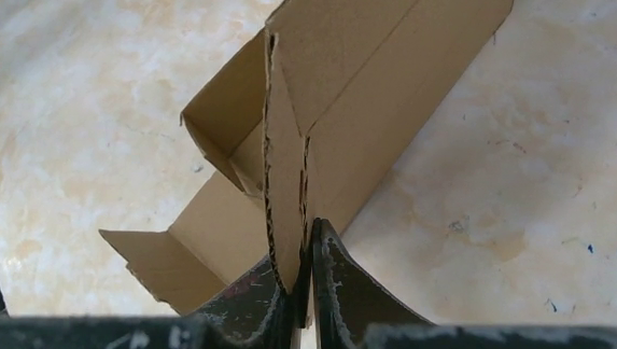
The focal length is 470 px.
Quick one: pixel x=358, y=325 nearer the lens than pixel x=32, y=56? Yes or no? Yes
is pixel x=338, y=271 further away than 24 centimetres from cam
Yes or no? No
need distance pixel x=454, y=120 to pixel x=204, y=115 15 centimetres
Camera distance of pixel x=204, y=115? 27 centimetres
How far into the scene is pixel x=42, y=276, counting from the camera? 32 centimetres
